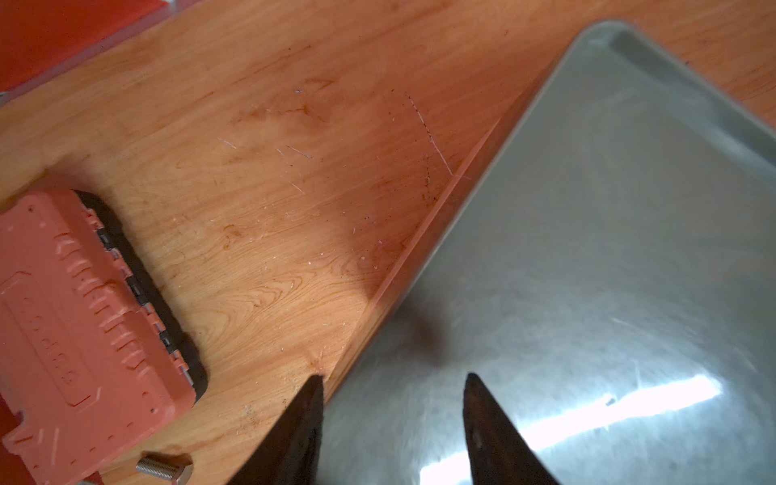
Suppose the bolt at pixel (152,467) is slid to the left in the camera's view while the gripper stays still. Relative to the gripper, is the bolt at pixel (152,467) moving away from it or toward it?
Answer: away from it
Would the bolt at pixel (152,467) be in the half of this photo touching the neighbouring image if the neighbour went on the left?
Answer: yes
